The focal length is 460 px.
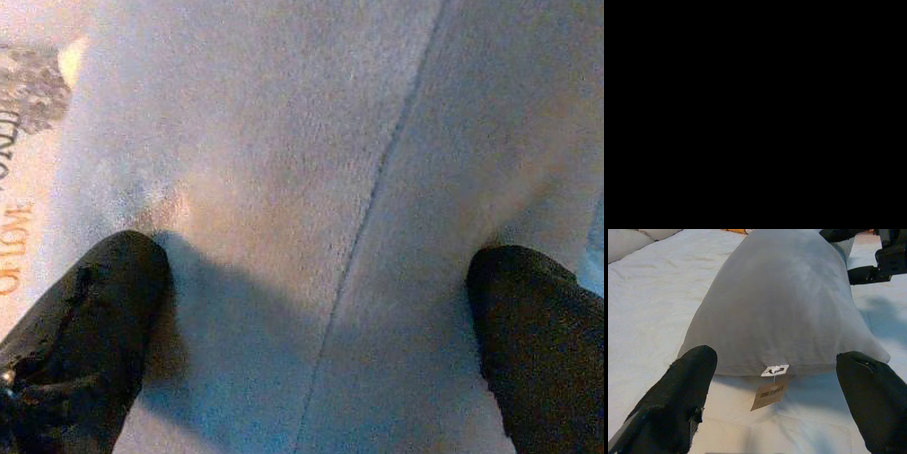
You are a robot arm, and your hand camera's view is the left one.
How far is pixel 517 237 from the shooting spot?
3.78 inches

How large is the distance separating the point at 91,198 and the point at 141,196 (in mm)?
18

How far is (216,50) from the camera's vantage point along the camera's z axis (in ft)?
0.28

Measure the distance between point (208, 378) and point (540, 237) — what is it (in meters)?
0.08

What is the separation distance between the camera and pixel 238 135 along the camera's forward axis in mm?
84

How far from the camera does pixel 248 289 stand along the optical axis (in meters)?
0.09

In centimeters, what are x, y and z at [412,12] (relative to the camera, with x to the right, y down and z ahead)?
(1.6, -3.2, 6.7)

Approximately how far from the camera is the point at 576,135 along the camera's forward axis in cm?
9.0

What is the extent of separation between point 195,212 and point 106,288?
24 mm

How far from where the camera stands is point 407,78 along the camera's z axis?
7.1 cm

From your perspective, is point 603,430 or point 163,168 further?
point 163,168

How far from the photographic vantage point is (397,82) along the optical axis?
7.1 cm

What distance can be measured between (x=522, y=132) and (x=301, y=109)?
0.04 metres

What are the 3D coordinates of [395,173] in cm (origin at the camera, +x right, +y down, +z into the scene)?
(1.5, -0.9, 7.5)

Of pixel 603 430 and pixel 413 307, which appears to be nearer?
pixel 603 430

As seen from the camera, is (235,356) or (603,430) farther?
(235,356)

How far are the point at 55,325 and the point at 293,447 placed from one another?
0.05 m

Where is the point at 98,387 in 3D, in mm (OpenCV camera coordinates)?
(-29, 23, 63)

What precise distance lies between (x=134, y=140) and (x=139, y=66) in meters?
0.02

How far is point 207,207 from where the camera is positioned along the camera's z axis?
9.0cm

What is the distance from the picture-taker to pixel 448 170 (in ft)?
0.26
